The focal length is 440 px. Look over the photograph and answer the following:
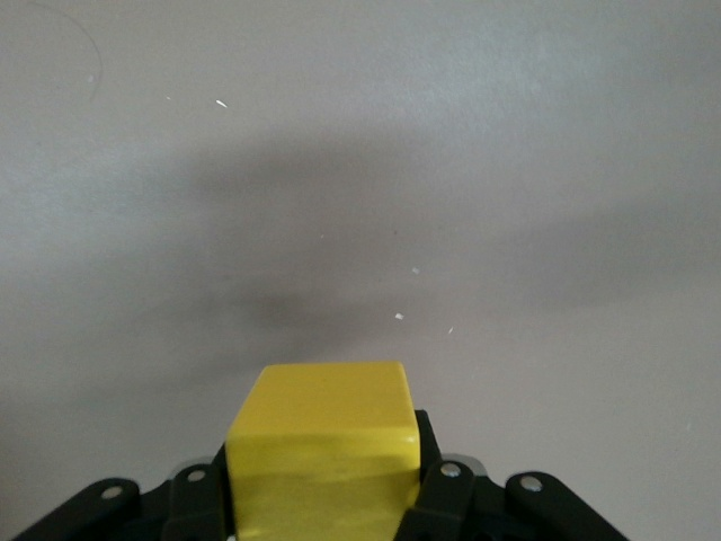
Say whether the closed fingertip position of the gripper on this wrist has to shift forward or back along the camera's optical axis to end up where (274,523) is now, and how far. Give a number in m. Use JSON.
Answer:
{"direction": "back", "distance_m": 0.050}

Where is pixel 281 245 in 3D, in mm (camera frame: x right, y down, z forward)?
(-53, -18, 283)

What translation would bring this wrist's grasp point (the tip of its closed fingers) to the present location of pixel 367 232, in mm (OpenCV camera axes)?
(14, -85, 114)

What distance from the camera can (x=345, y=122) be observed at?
25.9cm

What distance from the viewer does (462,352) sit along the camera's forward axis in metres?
0.301

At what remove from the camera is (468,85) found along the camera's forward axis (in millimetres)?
250

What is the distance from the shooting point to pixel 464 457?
0.327m

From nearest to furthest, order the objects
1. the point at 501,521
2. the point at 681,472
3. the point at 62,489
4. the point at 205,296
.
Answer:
the point at 501,521 → the point at 205,296 → the point at 681,472 → the point at 62,489

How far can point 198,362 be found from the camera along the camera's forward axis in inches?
12.28

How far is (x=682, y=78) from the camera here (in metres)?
0.244

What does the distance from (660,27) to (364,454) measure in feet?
0.900

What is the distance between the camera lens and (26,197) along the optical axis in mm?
279

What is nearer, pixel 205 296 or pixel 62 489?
pixel 205 296

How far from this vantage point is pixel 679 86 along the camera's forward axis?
0.246 m

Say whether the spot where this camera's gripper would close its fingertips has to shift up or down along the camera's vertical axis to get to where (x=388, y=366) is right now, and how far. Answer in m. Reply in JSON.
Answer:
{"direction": "up", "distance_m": 0.027}

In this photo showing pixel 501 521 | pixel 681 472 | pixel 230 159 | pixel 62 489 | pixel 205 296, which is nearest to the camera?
pixel 501 521

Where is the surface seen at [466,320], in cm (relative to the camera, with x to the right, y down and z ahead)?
(7.0, 3.3, 29.4)

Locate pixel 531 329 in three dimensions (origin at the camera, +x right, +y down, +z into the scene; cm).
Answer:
(11.4, 3.9, 29.4)

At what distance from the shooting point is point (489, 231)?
0.275 m

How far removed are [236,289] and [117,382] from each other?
0.400 feet

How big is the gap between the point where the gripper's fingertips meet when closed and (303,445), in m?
0.056

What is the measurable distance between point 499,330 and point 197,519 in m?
0.242

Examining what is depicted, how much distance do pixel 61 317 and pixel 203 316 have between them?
10.3cm

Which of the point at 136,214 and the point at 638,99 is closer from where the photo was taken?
the point at 638,99

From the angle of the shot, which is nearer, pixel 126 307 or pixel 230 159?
pixel 230 159

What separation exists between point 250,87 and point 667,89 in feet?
0.787

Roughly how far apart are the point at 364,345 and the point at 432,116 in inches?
6.09
